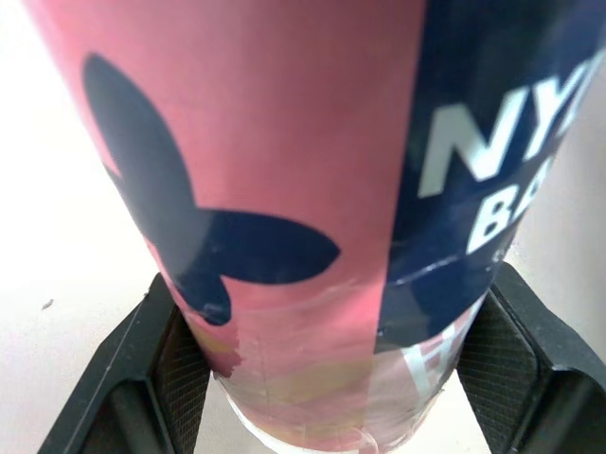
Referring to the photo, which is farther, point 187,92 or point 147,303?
point 147,303

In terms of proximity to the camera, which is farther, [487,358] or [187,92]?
[487,358]

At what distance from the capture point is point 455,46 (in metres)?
0.034

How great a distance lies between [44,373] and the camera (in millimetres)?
114

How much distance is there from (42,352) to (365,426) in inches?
4.13

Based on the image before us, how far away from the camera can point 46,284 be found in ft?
0.405

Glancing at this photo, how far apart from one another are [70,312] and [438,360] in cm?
11.4

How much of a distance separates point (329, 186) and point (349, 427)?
0.167ft

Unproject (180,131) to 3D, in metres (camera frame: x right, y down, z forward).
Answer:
(-0.013, -0.010, 0.040)

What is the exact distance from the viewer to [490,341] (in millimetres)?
67

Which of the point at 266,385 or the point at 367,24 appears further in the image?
the point at 266,385

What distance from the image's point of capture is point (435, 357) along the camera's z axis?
6.3 centimetres

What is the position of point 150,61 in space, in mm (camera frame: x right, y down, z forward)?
(-15, -16, 36)

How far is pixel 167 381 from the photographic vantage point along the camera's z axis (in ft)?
0.201

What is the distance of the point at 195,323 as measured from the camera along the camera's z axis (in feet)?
0.202

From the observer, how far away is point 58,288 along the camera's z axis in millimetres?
123

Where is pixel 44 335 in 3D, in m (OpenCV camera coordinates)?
(-0.083, 0.035, 0.118)

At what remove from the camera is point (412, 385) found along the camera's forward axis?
2.57 inches

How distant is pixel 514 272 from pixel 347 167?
48mm
